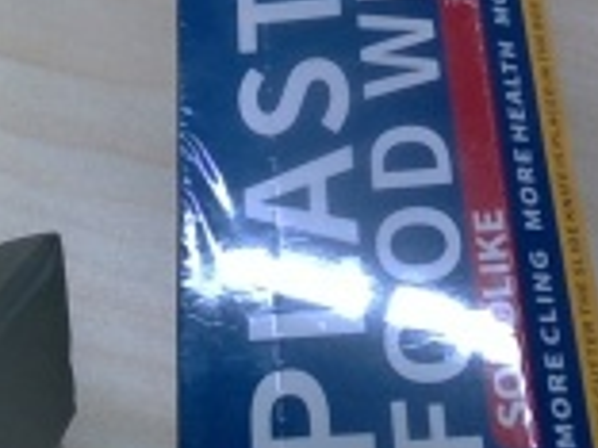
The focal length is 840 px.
**Determine the distance from the box at (x=392, y=246) to the surface at (x=546, y=13). [centimeters] Number only.**
9.8

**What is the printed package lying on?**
The printed package is lying on a pale wood-grain surface.

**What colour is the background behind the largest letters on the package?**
The background behind the largest letters is dark blue.

**Which lies at the greater depth: the surface at (x=546, y=13) or the box at (x=392, y=246)?**
surface at (x=546, y=13)

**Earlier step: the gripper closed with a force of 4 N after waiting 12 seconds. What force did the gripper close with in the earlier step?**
4 N

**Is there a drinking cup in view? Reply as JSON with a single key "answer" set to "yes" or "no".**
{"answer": "no"}

**Estimate how far from the lens the surface at (x=1, y=216) is. [centimeters] Number only.**
15.6

